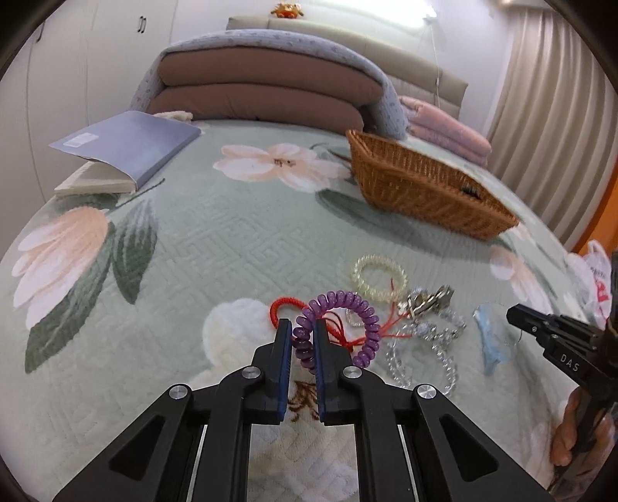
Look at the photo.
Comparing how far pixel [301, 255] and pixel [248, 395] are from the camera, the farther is pixel [301, 255].
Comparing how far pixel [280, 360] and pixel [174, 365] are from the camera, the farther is pixel [174, 365].
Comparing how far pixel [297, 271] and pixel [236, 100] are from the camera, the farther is pixel [236, 100].
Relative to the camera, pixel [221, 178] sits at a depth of 275 mm.
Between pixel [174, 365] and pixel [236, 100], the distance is 629 mm.
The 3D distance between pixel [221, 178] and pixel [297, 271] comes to 175 mm.
